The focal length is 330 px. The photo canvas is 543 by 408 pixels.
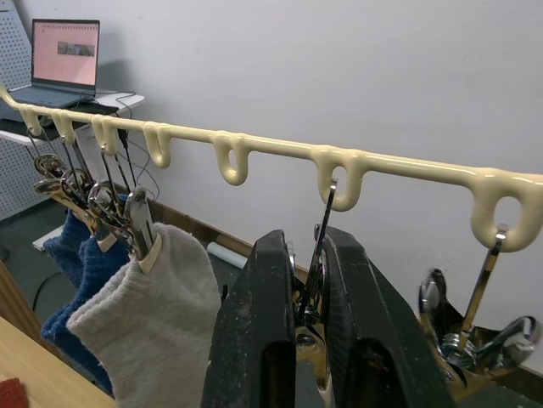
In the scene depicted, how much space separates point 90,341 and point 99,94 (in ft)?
3.95

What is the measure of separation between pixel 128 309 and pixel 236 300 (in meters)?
0.14

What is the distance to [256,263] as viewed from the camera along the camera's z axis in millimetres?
77

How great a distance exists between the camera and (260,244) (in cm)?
8.6

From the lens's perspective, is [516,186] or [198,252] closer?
[516,186]

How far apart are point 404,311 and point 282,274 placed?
0.085ft

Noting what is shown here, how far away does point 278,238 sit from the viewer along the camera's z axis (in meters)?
0.09

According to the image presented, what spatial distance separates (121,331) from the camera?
7.07 inches

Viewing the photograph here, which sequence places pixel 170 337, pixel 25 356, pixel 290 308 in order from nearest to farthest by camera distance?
pixel 290 308, pixel 170 337, pixel 25 356

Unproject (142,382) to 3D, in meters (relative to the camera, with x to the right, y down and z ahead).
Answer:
(-0.076, 0.105, 0.191)

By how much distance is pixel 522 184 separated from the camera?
0.10 metres

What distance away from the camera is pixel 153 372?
0.639ft

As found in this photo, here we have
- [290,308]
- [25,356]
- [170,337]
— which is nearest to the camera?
[290,308]

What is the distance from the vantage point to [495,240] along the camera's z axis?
9.1cm

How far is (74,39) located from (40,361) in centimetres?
120.1

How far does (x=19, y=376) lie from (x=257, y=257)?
36.3cm

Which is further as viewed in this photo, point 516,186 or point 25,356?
point 25,356

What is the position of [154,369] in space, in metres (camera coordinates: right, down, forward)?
(-0.070, 0.099, 0.195)

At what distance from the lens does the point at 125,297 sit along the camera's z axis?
189 millimetres

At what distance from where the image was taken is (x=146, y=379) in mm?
192

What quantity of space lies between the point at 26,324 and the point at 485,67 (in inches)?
38.41

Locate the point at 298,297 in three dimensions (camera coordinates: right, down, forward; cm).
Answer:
(0.7, 2.5, 8.9)
